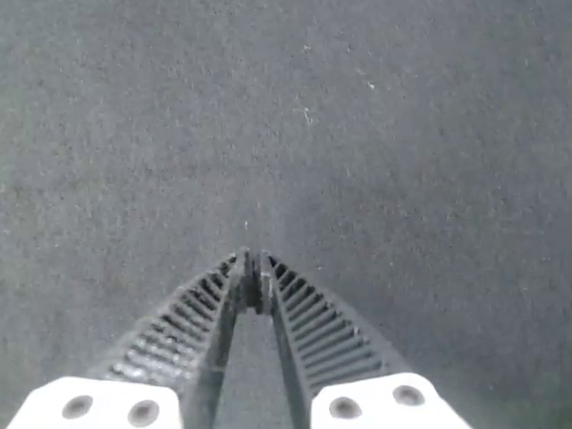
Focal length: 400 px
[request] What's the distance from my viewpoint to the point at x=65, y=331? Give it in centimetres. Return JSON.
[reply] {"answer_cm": 15.7}
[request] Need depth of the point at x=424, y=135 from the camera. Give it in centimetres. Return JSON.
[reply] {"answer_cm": 15.6}
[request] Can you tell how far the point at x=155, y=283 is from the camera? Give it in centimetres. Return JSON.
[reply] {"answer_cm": 15.7}
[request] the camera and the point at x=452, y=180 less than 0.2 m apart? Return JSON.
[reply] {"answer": true}
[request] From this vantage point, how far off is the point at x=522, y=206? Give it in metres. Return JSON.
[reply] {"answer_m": 0.152}
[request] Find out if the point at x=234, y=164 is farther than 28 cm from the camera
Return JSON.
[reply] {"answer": false}
